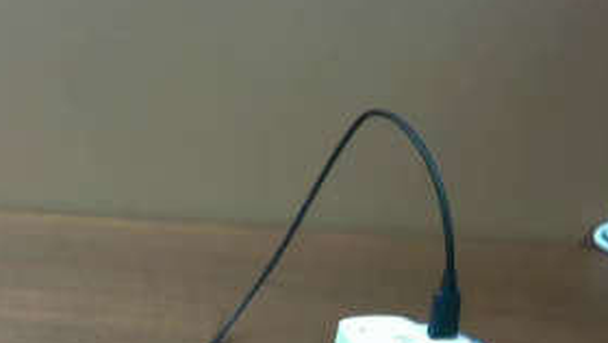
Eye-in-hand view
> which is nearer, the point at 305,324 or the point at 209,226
the point at 305,324
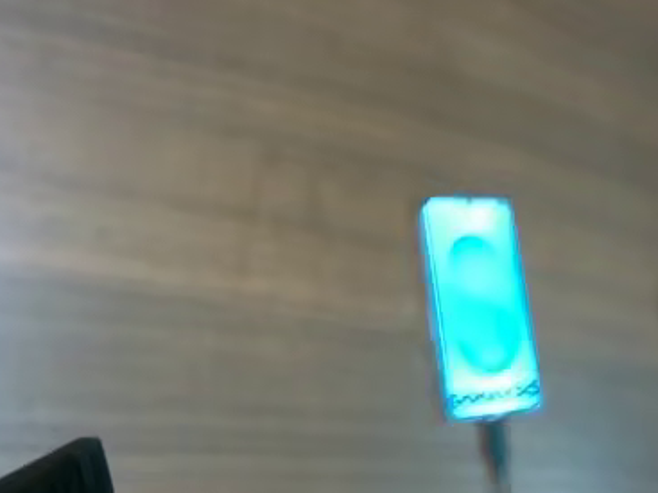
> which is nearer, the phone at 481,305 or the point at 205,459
the point at 205,459
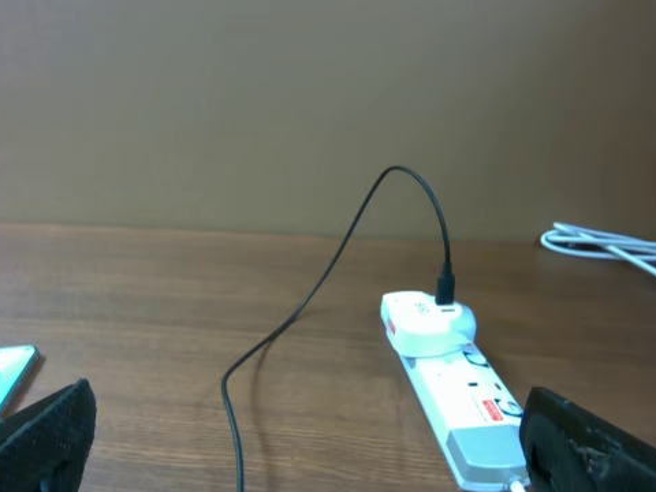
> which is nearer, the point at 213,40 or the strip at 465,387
the strip at 465,387
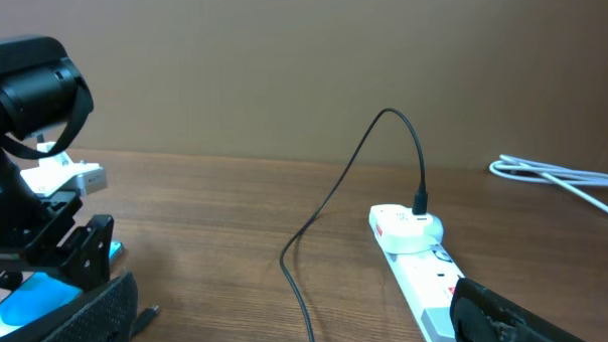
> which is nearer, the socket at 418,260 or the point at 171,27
the socket at 418,260
